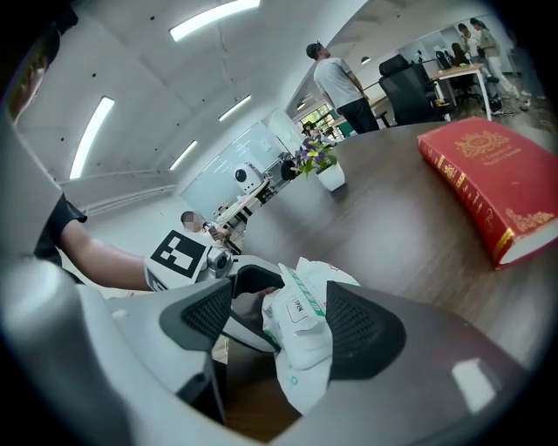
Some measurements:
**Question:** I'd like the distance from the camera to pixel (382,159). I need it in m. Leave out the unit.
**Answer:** 0.3

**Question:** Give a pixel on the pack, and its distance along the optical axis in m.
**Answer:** (301,332), 0.1 m

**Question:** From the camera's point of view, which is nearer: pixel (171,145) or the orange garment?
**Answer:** orange garment not visible

